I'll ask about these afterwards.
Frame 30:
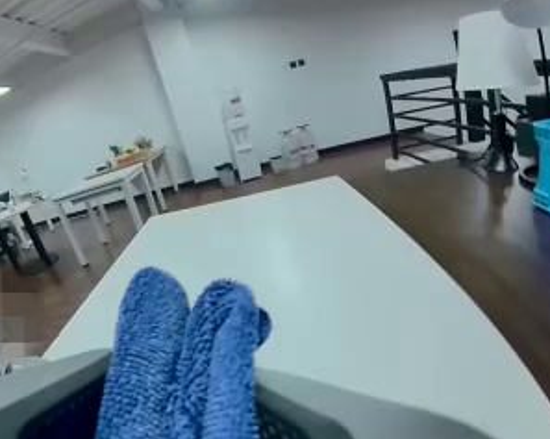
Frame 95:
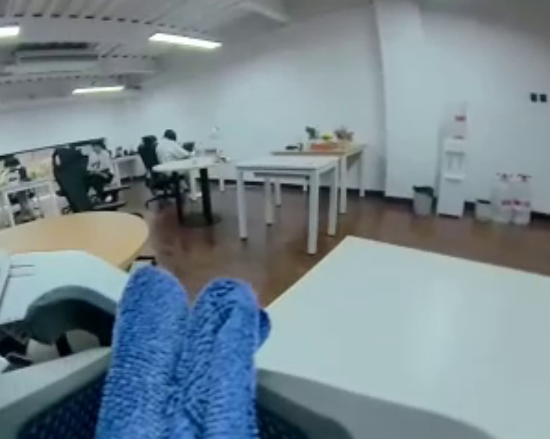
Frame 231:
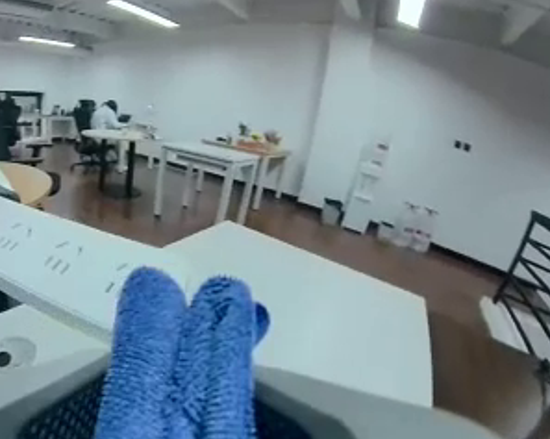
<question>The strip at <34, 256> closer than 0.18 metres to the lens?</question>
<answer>yes</answer>
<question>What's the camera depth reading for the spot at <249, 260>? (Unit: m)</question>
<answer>0.70 metres</answer>
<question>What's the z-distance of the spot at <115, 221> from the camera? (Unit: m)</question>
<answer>2.39 metres</answer>
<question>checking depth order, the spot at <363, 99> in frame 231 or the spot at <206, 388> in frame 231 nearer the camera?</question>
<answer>the spot at <206, 388> in frame 231</answer>
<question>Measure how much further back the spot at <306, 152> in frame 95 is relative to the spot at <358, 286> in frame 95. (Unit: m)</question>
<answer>2.71 metres</answer>
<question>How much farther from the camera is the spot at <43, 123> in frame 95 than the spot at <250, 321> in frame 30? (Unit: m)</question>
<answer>3.78 metres</answer>
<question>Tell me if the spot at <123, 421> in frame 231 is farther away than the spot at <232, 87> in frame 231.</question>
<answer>no</answer>
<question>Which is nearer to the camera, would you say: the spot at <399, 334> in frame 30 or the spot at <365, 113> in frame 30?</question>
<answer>the spot at <399, 334> in frame 30</answer>
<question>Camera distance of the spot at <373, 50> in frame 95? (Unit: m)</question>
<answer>3.37 metres</answer>
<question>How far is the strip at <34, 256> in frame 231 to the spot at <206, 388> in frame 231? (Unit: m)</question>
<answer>0.12 metres</answer>
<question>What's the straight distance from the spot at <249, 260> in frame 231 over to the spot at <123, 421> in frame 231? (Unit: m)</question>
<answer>0.65 metres</answer>
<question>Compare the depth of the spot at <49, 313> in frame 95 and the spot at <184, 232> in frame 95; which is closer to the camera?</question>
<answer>the spot at <49, 313> in frame 95</answer>
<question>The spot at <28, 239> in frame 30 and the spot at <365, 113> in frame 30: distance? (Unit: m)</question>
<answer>5.30 metres</answer>
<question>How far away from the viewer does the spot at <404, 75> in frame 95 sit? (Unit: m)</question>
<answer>3.19 metres</answer>
